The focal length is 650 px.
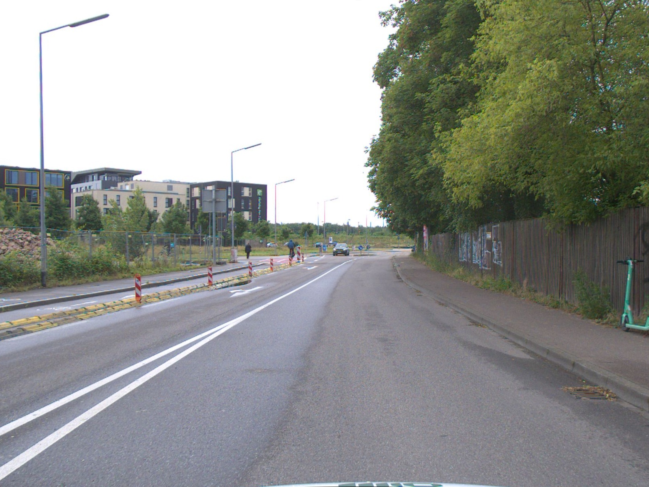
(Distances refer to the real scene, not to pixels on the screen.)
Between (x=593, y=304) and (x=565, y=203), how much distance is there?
7.94 feet

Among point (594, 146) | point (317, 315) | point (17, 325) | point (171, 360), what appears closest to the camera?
point (171, 360)

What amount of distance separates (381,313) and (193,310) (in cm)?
458

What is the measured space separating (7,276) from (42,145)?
4.42 metres

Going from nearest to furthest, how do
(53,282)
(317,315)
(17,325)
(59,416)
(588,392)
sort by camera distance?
(59,416), (588,392), (17,325), (317,315), (53,282)

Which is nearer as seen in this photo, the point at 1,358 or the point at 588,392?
the point at 588,392

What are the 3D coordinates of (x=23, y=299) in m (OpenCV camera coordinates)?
(-8.75, 1.56, 19.54)

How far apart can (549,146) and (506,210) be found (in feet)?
50.2

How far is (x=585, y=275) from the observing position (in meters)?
14.3

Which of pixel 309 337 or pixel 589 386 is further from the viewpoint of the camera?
pixel 309 337

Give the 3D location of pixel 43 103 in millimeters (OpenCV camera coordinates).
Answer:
(-9622, -4575, 22912)

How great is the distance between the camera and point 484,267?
77.0 feet

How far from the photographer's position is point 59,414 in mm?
6043

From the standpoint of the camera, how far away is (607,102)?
40.8 ft

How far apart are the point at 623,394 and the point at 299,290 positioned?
16.7 m

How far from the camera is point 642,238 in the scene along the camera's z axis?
1151cm

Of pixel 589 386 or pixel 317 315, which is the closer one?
pixel 589 386

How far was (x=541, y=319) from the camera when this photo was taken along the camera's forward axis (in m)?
12.8

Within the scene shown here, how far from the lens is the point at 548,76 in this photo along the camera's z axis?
9747 mm

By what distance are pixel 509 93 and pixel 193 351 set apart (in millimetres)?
7095

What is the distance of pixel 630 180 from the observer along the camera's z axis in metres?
11.8

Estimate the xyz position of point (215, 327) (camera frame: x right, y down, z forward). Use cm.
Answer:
(-202, 150, 1237)

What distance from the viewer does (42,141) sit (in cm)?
2285
